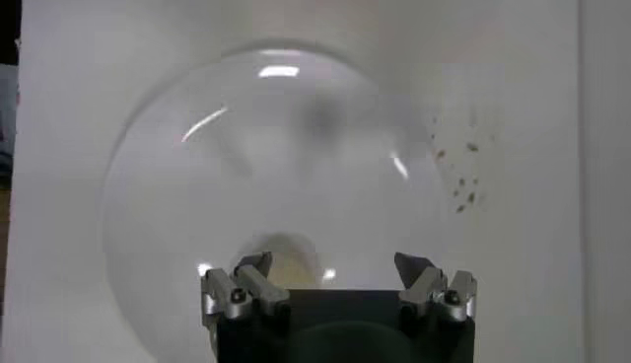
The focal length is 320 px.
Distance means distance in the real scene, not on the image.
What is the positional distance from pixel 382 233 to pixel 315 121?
0.13m

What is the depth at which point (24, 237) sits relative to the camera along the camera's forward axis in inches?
10.85

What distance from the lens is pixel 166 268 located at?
29.4cm

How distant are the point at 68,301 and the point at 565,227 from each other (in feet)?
1.74

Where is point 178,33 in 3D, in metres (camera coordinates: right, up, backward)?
(-0.134, 0.143, -0.306)

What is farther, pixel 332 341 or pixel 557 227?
pixel 557 227

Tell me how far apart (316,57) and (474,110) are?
0.634 ft

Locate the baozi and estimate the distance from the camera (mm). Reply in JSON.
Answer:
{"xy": [281, 256], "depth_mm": 311}

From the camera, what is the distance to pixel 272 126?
313 millimetres

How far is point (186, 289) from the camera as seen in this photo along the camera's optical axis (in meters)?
0.30

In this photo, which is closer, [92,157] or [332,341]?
[332,341]

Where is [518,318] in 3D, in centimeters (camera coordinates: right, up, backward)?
(23.1, -15.6, -37.1)

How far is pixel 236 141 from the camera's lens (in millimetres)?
307

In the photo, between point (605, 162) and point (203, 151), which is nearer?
point (203, 151)

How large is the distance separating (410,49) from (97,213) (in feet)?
1.16

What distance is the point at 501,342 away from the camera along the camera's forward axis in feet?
1.20

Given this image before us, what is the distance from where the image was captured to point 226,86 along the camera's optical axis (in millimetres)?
296

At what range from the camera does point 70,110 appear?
28.6 centimetres
